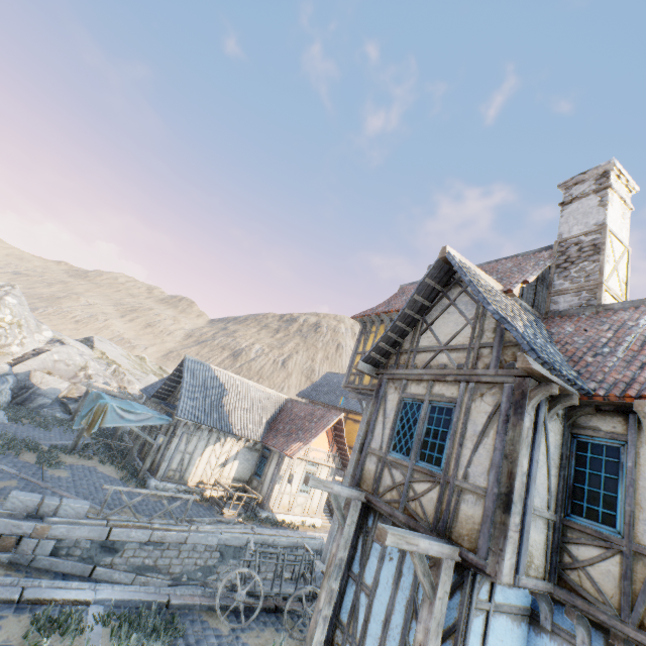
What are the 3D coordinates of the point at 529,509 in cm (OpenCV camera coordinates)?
(311, 281, 487)

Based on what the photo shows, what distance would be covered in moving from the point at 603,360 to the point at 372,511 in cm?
556

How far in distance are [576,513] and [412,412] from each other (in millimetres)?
3137

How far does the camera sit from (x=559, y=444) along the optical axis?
550 centimetres

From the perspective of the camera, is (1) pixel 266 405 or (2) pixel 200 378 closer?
(2) pixel 200 378

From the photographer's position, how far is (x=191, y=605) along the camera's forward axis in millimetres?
8086

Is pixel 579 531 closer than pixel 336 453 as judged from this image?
Yes

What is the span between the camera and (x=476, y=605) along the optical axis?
4930 mm

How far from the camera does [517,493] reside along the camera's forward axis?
4.89 meters

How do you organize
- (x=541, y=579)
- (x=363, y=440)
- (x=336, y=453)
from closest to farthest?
(x=541, y=579) → (x=363, y=440) → (x=336, y=453)

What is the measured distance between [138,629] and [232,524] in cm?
806

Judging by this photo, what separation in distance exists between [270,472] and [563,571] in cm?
1502

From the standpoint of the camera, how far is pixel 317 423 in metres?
18.6

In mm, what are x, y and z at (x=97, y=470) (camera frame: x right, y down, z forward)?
(-10542, 6910, 15094)

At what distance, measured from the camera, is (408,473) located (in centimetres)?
662

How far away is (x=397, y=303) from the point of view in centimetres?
1295

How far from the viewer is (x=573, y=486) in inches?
206

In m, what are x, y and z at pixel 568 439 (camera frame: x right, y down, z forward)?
(4.20, 1.99, 5.52)

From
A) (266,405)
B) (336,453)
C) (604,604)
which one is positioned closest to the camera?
(604,604)

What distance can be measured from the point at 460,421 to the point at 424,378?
1.42m

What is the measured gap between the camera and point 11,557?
905 cm

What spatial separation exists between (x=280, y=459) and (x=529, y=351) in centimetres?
1547

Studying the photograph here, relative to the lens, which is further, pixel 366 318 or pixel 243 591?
pixel 366 318
